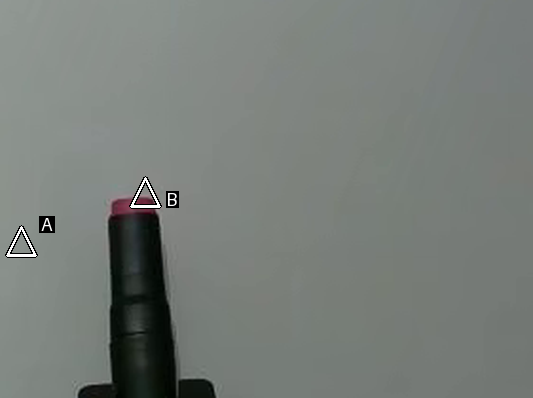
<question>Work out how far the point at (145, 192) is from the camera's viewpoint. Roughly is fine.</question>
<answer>230mm.</answer>
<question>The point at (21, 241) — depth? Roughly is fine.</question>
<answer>217mm.</answer>
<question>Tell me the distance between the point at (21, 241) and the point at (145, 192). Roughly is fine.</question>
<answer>41mm.</answer>
